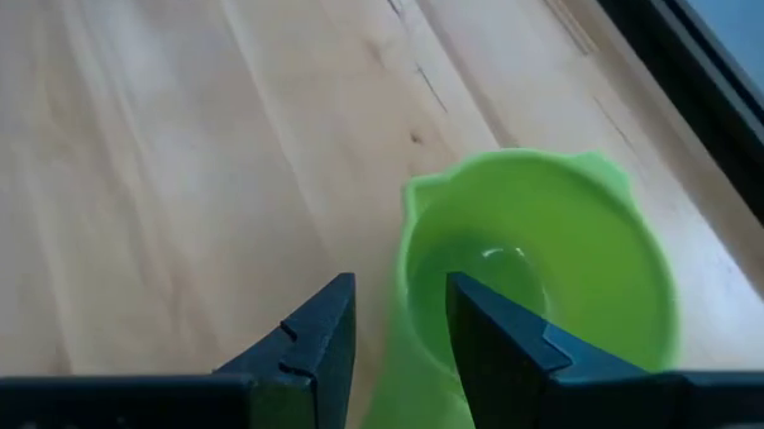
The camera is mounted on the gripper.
Query: Approach-axis distance from fingertips to the smooth round green cup, please. [cm] No need to be exact. Answer in a sentence.
Result: It's 3 cm.
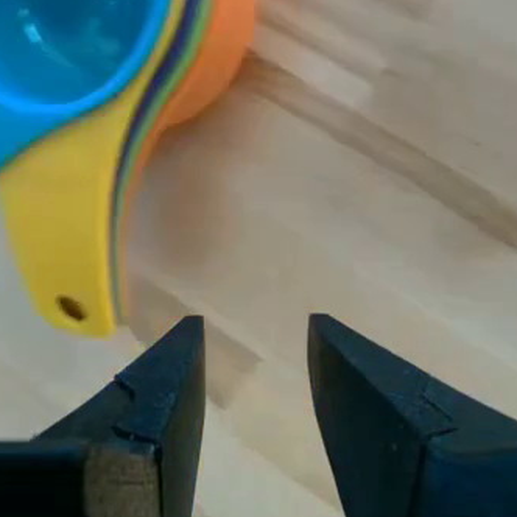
Query: Approach-axis distance from fingertips to the light blue cup, please. [cm] No need to be exact. Answer in a sentence.
Result: It's 6 cm.
